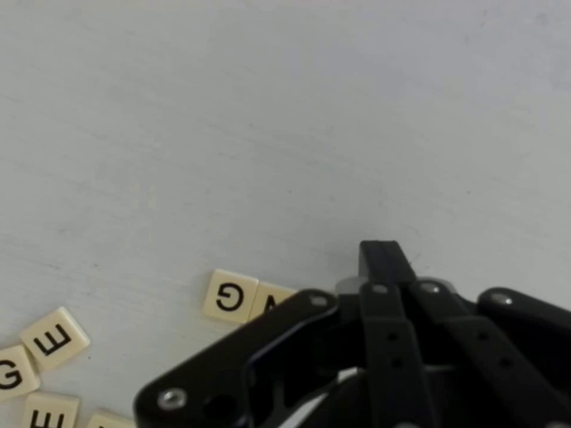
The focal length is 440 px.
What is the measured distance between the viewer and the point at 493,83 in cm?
18.1

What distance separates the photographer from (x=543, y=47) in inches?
7.16

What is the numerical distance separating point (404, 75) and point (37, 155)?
146 millimetres

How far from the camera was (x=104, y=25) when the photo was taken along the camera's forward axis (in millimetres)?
165

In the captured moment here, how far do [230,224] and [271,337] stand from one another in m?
0.079

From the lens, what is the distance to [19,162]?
0.167m

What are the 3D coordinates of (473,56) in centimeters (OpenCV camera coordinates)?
(7.9, -6.6, 17.9)

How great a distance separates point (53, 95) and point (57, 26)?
25mm

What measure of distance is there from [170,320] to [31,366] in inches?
2.11

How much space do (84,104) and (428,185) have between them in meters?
0.140

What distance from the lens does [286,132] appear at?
175 millimetres

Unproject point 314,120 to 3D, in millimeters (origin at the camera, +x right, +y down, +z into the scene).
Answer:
(12, -38, 176)

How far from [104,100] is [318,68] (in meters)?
0.083

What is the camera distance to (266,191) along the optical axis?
0.177m

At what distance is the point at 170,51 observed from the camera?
0.551 ft

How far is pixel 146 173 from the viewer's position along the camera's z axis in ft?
0.564

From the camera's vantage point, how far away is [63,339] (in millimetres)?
171

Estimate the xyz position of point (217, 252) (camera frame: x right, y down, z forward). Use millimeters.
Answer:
(-27, 16, 177)
